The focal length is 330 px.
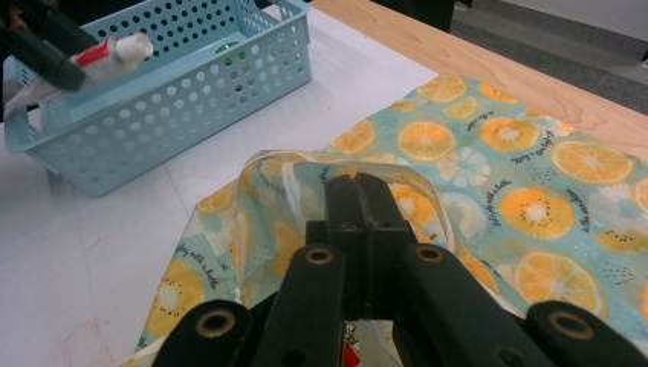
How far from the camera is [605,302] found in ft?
0.665

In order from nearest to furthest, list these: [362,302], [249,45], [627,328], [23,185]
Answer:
[362,302] → [627,328] → [249,45] → [23,185]

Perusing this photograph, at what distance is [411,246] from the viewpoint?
0.252 feet

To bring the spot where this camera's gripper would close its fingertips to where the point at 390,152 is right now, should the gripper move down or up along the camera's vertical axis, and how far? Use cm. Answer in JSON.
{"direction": "up", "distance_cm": 3.5}

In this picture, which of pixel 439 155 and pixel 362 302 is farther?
pixel 439 155

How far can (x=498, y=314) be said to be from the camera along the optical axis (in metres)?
0.056

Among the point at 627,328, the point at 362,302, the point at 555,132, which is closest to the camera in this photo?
the point at 362,302

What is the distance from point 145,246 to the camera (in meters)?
0.286

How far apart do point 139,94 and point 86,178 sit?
0.319ft

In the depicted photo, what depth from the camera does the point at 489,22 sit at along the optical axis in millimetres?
1578

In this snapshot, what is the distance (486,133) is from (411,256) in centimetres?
26.3

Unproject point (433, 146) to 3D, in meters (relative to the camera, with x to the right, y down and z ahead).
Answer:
(0.099, -0.033, 0.300)

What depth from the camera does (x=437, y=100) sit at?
332 mm

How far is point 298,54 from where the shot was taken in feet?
1.192

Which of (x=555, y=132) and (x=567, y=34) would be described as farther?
(x=567, y=34)

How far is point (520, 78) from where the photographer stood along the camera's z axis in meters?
0.374

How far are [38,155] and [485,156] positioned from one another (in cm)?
37.1

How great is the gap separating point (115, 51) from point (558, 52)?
5.429 feet

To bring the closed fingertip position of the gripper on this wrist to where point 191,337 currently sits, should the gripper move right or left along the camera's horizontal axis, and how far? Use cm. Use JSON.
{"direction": "left", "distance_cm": 3.1}

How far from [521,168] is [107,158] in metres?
0.364

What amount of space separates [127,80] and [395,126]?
382 millimetres

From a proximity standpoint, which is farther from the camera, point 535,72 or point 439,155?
point 535,72

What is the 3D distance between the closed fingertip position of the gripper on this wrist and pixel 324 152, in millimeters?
208

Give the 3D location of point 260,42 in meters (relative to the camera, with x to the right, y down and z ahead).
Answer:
(-0.061, -0.138, 0.324)

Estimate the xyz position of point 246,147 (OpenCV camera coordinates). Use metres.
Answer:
(-0.079, -0.037, 0.344)

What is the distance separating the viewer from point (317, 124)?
0.350 meters

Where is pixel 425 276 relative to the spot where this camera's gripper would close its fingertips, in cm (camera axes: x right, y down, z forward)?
(1.2, 1.2, -4.6)
